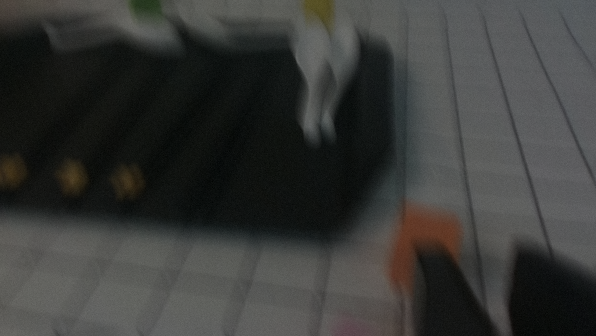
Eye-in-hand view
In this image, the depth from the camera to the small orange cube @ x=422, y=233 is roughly 25.2 centimeters.
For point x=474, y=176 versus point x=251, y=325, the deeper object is point x=474, y=176.
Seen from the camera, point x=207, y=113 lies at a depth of 42.0 centimeters.
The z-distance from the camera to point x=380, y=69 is 40.3 centimeters.
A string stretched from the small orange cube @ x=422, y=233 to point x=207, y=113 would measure 25.0 centimeters.
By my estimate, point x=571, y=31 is 49.7 centimeters from the camera.
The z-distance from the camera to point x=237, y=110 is 41.8 centimeters.
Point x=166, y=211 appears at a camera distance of 32.3 centimeters.
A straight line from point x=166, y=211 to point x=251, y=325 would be 11.7 centimeters long.
